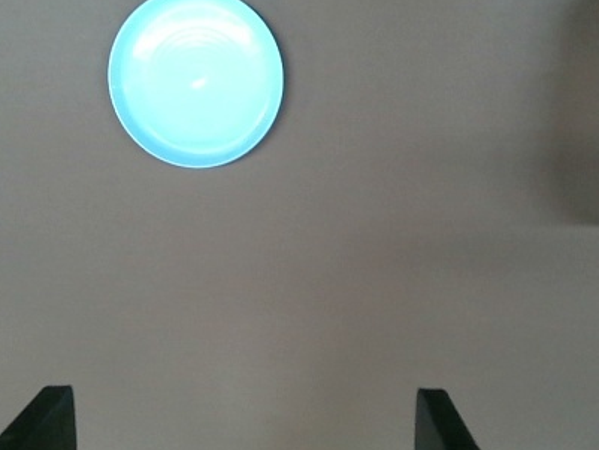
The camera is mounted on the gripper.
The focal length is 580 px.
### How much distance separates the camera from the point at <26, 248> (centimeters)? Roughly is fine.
Approx. 67 cm

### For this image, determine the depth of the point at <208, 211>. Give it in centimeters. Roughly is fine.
Approx. 65 cm

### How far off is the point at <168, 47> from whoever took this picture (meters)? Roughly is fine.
Approx. 0.60 m

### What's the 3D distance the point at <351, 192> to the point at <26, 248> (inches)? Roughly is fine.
Approx. 15 in

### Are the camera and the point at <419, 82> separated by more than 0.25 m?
Yes

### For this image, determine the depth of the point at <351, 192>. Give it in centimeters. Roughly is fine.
Approx. 64 cm

